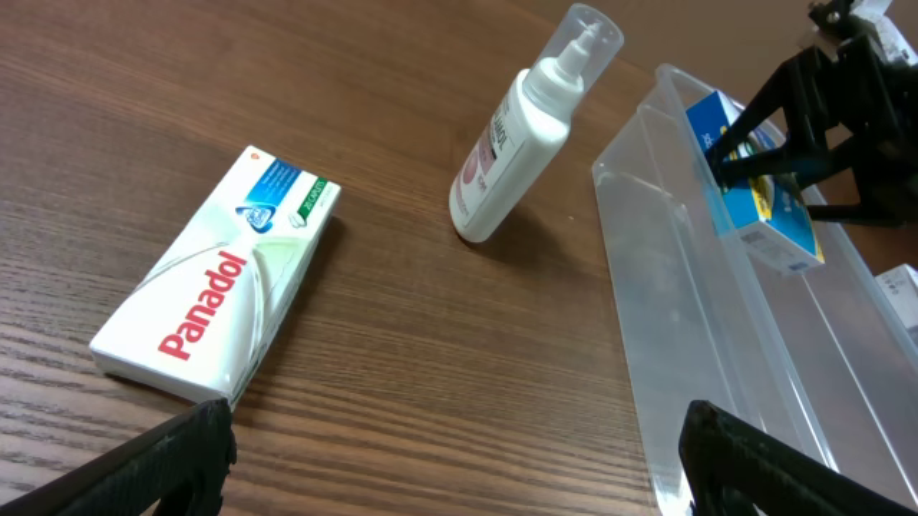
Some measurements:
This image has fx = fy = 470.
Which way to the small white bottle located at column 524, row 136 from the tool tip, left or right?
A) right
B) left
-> A
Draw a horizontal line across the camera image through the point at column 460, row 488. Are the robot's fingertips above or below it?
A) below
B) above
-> B
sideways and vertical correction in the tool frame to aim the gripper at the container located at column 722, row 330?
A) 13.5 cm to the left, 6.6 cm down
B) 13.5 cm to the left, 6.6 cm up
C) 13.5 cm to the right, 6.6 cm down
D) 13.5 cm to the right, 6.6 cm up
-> C
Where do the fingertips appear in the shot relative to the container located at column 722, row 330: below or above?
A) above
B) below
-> B
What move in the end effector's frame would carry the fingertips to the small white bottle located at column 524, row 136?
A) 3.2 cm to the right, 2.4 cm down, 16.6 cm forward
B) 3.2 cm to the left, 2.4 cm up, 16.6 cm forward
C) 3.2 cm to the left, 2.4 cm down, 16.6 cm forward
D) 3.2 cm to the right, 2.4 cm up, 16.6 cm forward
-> D
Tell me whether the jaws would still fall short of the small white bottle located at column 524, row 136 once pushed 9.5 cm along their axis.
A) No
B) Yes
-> B
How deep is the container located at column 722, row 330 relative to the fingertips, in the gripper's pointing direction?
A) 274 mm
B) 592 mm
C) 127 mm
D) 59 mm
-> C
